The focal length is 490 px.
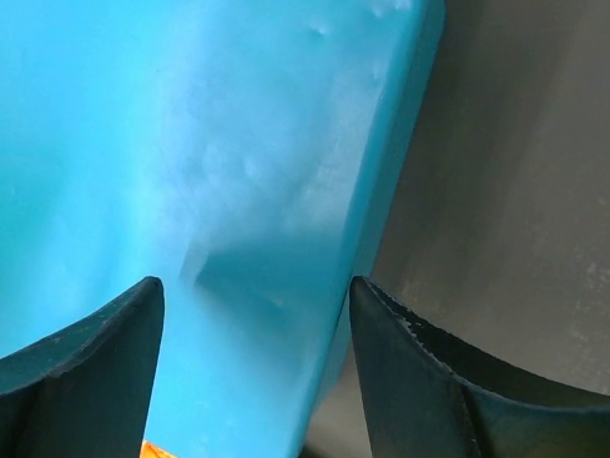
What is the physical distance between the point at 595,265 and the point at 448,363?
0.355 feet

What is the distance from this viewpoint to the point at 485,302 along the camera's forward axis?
7.22 inches

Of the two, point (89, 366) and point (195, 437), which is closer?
point (89, 366)

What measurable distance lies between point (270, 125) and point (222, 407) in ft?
0.297

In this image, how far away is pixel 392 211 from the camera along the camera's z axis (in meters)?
0.190

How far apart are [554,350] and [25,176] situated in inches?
7.84

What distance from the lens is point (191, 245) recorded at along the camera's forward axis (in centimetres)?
15.0

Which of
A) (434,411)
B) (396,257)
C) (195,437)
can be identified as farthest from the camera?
(396,257)

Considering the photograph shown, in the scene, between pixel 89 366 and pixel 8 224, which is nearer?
pixel 89 366

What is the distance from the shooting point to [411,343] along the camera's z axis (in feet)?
0.315

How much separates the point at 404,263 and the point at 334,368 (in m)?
0.048

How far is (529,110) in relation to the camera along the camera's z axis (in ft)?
0.543

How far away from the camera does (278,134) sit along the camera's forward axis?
13.2 centimetres

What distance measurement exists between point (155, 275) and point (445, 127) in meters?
0.113

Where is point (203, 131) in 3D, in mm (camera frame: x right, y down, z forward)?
(-29, -28, 140)

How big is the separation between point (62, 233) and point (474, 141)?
14.9 cm

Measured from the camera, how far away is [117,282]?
16.4cm

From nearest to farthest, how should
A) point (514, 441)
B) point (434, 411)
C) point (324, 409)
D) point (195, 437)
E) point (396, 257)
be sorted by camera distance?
point (514, 441), point (434, 411), point (195, 437), point (396, 257), point (324, 409)

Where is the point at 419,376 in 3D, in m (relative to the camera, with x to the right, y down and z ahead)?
(0.020, 0.026, 0.087)

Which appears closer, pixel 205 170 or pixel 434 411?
pixel 434 411

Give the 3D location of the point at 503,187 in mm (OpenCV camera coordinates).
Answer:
(68, -14, 173)

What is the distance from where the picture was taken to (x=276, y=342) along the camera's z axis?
146 millimetres

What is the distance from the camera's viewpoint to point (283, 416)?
0.497ft
